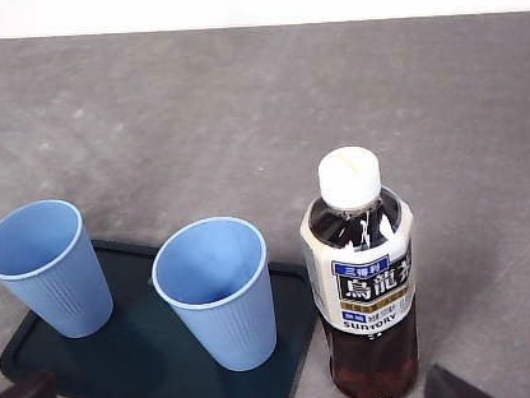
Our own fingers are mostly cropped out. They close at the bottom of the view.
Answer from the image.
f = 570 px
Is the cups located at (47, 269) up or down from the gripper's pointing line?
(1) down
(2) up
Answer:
1
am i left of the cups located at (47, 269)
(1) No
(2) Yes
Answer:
1
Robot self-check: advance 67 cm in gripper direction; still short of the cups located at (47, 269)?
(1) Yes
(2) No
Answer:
2
